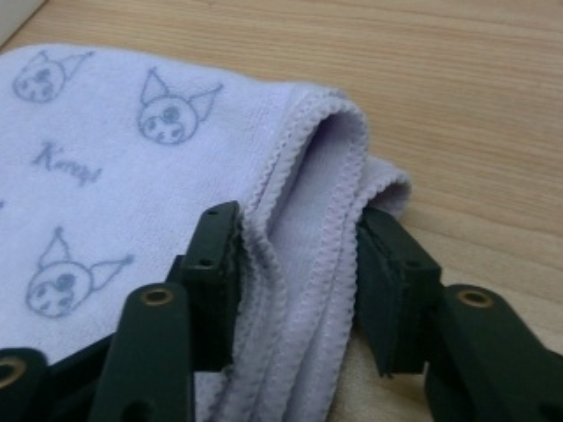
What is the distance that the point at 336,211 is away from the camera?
8.5 centimetres

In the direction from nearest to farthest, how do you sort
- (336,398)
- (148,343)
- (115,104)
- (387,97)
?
1. (148,343)
2. (336,398)
3. (115,104)
4. (387,97)

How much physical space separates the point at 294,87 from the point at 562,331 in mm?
88

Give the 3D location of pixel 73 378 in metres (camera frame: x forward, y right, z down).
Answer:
(0.060, -0.034, 0.027)

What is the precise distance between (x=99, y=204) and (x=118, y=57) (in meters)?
0.052

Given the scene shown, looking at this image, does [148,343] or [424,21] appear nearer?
[148,343]

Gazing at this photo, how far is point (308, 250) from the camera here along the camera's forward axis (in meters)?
0.083

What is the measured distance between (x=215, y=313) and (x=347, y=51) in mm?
128

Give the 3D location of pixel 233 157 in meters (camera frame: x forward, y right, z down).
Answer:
(0.105, -0.013, -0.015)

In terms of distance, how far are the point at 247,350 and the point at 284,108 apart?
5.7 centimetres

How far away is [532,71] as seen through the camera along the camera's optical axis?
13.3 cm

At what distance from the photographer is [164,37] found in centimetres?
18.8

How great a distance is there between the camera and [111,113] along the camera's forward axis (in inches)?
4.69

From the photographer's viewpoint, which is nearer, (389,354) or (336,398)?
(389,354)

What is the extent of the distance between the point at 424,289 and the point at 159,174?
0.253ft

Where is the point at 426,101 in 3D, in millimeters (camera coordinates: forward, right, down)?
(136, 51, -38)

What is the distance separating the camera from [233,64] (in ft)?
0.548

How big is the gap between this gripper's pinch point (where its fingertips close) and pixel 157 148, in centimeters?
4.7

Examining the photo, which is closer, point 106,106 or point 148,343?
point 148,343

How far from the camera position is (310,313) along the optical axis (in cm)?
7.9

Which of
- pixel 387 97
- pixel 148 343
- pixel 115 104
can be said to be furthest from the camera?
pixel 387 97

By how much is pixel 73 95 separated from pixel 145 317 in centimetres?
9.7

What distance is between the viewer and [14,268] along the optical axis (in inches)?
4.06

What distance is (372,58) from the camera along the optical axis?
5.96 inches

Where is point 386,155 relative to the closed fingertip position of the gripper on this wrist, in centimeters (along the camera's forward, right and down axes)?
(1.6, 3.2, -2.5)

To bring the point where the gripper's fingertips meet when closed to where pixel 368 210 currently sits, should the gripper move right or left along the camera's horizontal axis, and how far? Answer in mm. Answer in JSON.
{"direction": "right", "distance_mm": 17}

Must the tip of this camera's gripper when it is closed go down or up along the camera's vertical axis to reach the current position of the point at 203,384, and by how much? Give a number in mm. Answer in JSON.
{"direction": "down", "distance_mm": 26}
